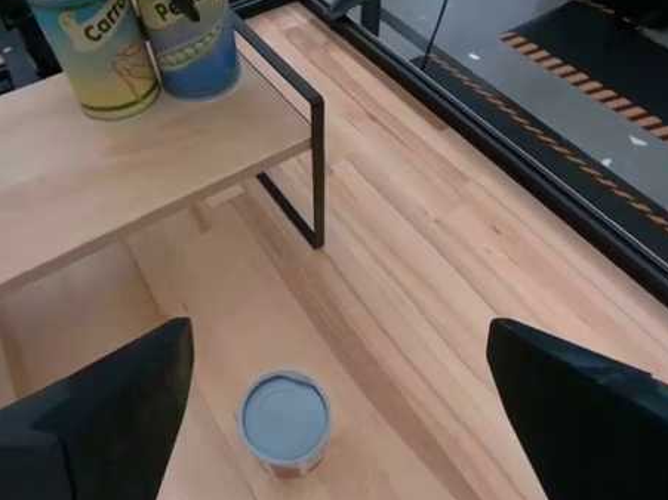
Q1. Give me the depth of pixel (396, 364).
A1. approx. 16.2 in

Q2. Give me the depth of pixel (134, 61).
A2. approx. 14.0 in

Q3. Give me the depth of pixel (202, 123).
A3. approx. 14.5 in

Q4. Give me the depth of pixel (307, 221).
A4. approx. 19.5 in

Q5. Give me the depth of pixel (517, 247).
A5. approx. 19.1 in

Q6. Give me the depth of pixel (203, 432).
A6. approx. 14.8 in

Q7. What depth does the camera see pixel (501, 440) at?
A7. approx. 14.9 in

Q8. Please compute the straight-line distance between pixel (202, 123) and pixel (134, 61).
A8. approx. 2.7 in

